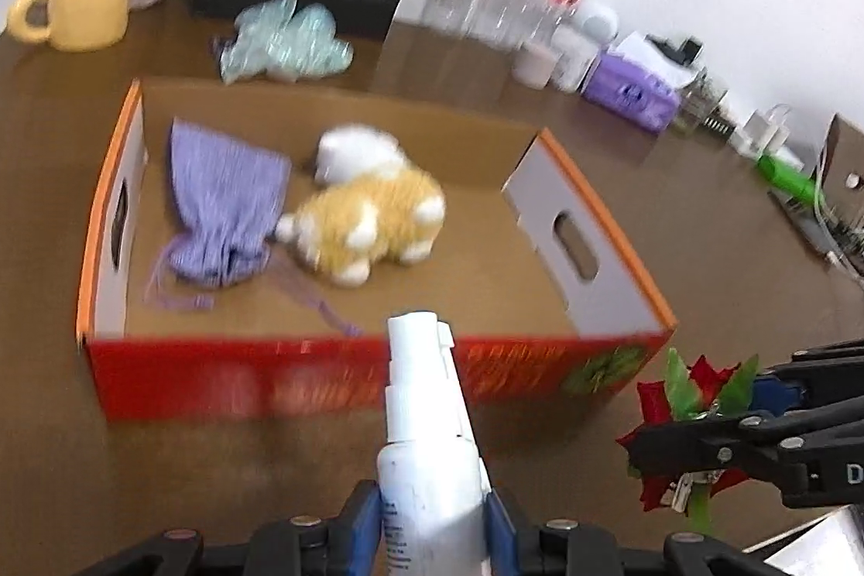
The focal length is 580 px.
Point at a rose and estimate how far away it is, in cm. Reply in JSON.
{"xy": [688, 407], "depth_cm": 19.9}
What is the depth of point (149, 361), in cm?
22.5
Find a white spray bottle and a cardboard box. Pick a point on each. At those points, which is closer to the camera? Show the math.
White spray bottle: at (428, 485), depth: about 13.9 cm
Cardboard box: at (286, 372), depth: about 25.9 cm
Compare the depths: 13.9 < 25.9
Closer: white spray bottle
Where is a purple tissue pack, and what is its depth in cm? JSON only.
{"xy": [633, 88], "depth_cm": 74.4}
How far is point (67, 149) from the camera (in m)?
0.370
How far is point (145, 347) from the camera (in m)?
0.217
